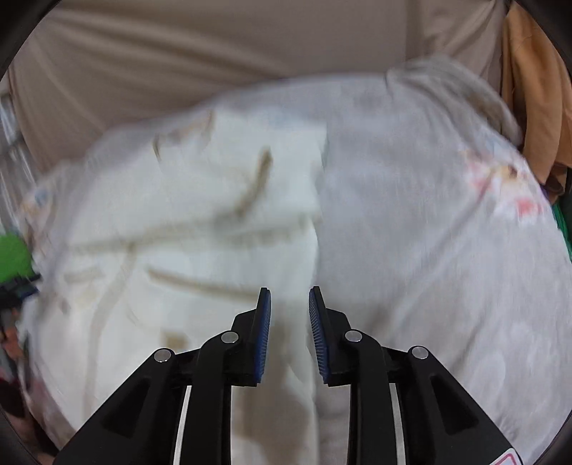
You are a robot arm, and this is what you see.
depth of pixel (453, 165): 26.7 cm
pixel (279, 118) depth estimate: 40.5 cm
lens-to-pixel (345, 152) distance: 32.2 cm
